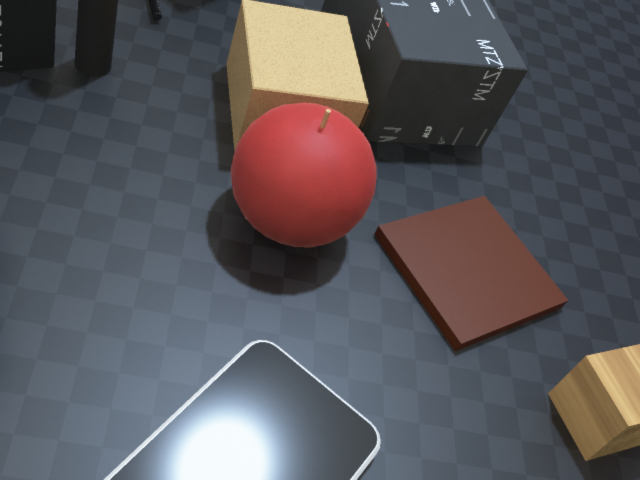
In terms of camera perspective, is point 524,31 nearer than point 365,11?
No

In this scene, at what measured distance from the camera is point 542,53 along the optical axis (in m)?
0.61

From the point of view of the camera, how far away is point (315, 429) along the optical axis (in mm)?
343

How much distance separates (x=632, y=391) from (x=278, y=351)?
0.16 meters

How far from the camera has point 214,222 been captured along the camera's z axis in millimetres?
411

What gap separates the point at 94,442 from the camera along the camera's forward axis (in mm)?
321

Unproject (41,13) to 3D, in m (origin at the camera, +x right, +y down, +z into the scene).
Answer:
(-0.146, -0.118, 0.418)

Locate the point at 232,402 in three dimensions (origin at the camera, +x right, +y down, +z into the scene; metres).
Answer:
(-0.037, 0.069, 0.340)

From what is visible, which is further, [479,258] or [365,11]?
[365,11]

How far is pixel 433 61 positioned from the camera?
0.44 meters

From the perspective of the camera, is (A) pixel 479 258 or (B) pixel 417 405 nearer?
(B) pixel 417 405

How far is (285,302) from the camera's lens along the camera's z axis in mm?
391

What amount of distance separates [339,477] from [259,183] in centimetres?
13.6

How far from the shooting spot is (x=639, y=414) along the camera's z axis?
0.36 meters

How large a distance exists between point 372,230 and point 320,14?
0.439 ft

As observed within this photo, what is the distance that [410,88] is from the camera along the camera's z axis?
1.498 feet

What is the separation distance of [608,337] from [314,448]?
0.631 ft

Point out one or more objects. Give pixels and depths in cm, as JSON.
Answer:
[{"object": "tile", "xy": [470, 270], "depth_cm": 43.0}]
